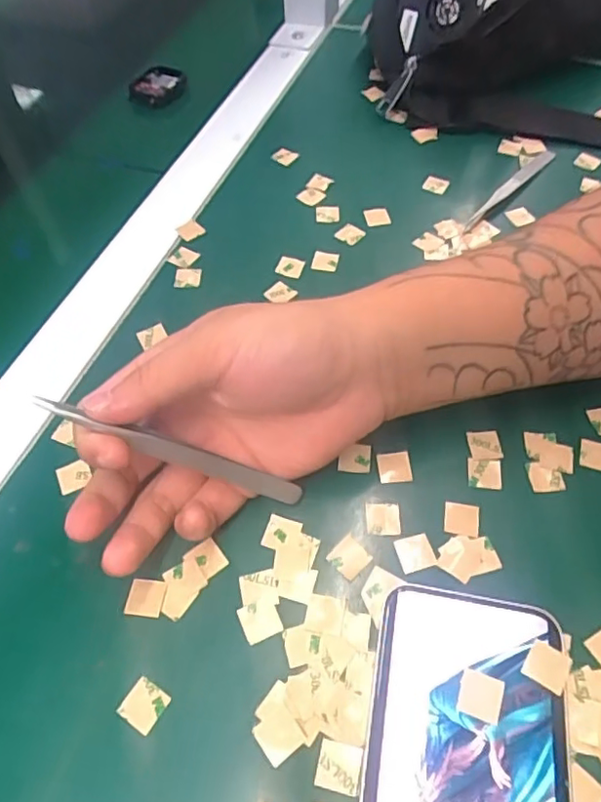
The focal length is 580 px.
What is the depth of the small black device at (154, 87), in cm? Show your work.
Edges: (129, 87), (186, 87)
Physical size across the line of sight: about 4.7 cm
Apparent size = 186 - 129 = 57 px
Depth = focal length * physical size / apparent size = 580 * 4.7 / 57 = 47.8 cm
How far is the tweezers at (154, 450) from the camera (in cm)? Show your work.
Edges: (33, 401), (300, 499)
Physical size across the line of sight: about 11.8 cm
Apparent size = sqrt((300 - 33)^2 + (499 - 401)^2) = 284 px
Depth = focal length * physical size / apparent size = 580 * 11.8 / 284 = 24.1 cm
